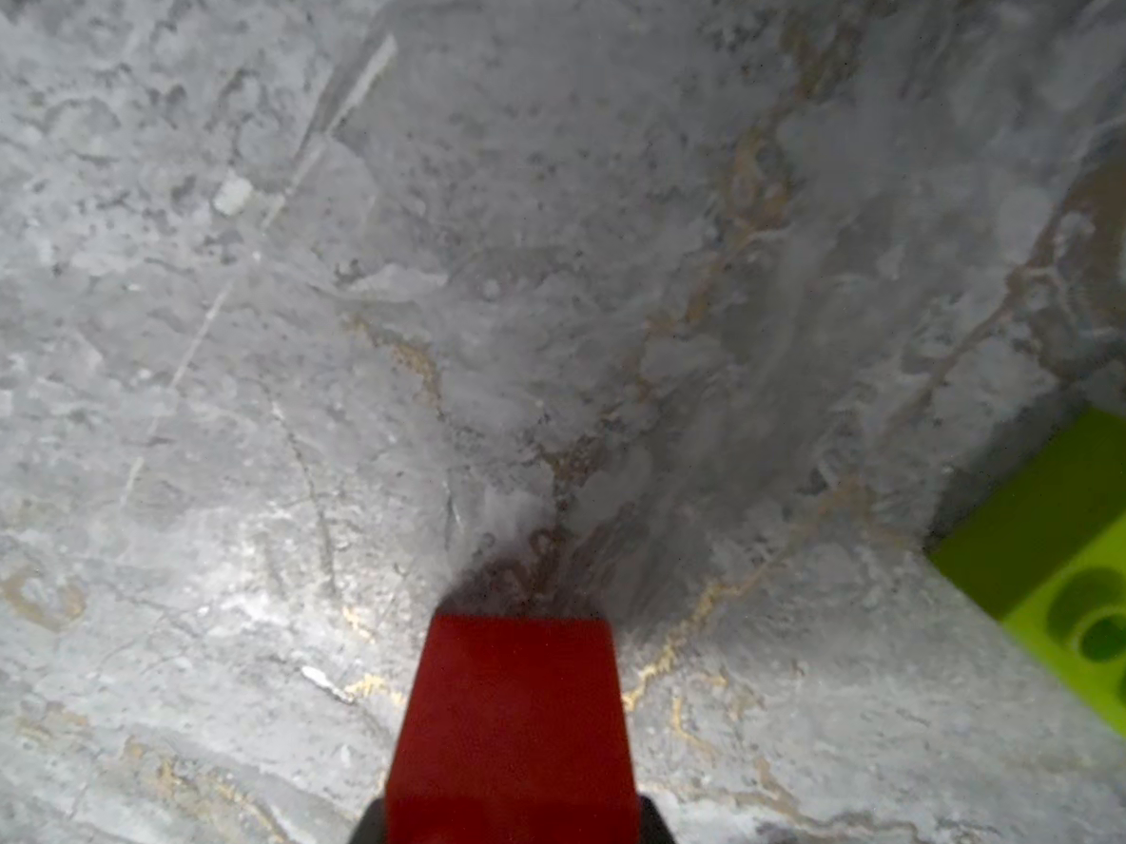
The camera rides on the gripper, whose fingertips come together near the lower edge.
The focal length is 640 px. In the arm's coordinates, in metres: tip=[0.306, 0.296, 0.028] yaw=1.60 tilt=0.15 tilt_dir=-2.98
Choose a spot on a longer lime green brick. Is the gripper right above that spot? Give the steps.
Longer lime green brick: at (1124, 552)
Going straight down, the gripper lands at: (520, 837)
Gap right in the image ≈ 0.079 m
Gap up in the image ≈ 0.042 m
Image right, in the arm's axes = (cos(yaw), sin(yaw)) = (cos(1.60), sin(1.60)) = (-0.029, 1.000)
Image up, in the arm's axes = (-sin(yaw), cos(yaw)) = (-1.000, -0.029)
Move = gap right × image right + gap up × image up = 0.079 × (-0.029, 1.000) + 0.042 × (-1.000, -0.029) = (-0.044, 0.078) m
Goal = tip + move = (0.306, 0.296) + (-0.044, 0.078) = (0.262, 0.374) m
Distance to move = √((-0.044)² + 0.078²) = 0.090 m
Lined up (within 0.02 m)? 0.090 ≥ 0.02, so no
